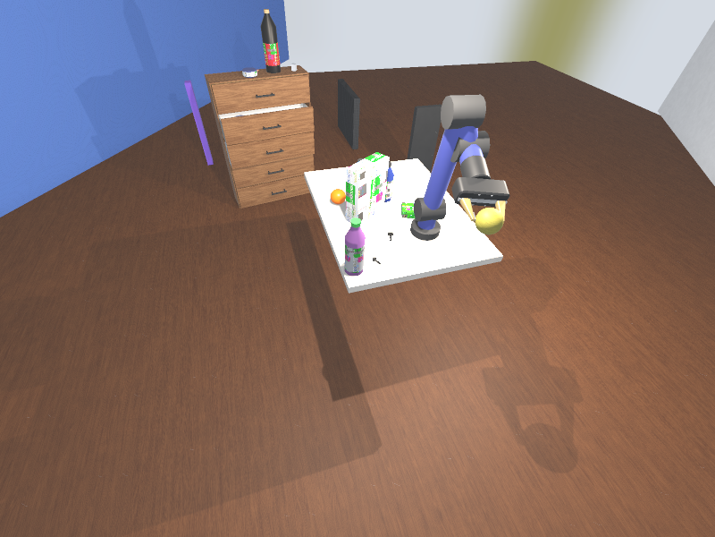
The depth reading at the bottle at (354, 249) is 1045 millimeters.
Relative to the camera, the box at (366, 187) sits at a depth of 1234 millimeters.
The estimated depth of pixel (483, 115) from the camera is 907 millimeters.
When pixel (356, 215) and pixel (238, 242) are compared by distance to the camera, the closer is pixel (356, 215).
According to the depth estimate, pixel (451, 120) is 902 millimeters from the camera.
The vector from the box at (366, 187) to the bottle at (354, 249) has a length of 301 millimeters.
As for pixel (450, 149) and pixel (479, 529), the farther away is pixel (479, 529).
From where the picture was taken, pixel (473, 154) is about 942 millimeters away.
